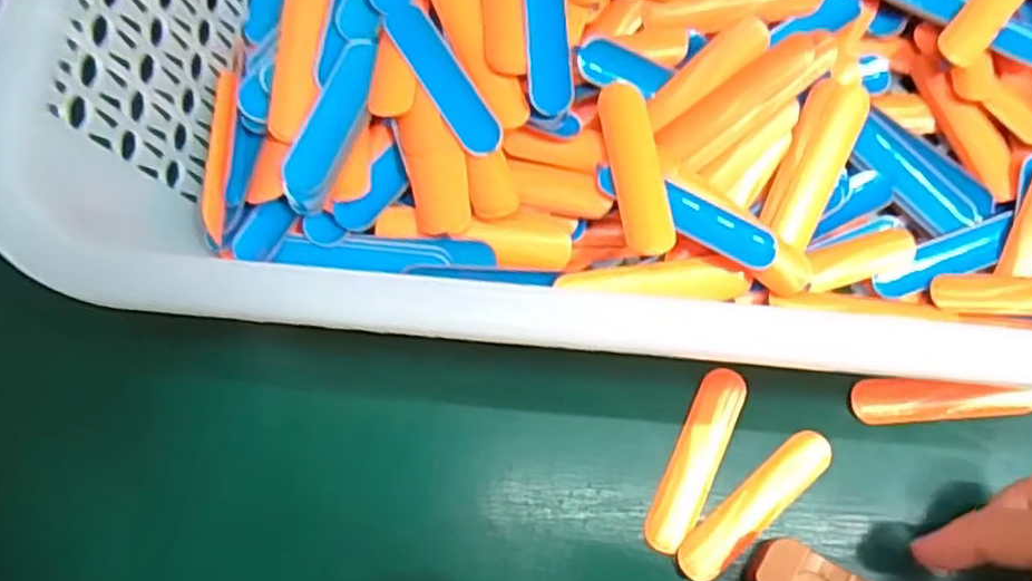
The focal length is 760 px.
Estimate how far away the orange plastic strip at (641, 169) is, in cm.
25.0
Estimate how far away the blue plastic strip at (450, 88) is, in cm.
25.9
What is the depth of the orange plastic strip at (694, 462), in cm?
25.2
